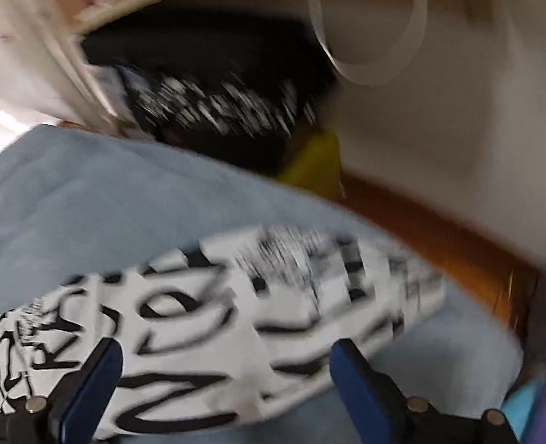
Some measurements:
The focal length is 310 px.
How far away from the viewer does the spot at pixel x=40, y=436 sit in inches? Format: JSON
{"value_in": 1.9}
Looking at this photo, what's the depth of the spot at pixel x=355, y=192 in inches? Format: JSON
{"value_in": 49.0}
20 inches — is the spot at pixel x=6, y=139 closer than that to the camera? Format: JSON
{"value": false}
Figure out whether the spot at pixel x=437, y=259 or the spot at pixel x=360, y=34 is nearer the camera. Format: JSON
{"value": "spot at pixel x=360, y=34"}
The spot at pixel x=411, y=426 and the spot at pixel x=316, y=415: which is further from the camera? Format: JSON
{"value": "spot at pixel x=316, y=415"}
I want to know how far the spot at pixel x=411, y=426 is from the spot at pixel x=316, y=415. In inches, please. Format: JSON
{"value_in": 5.4}
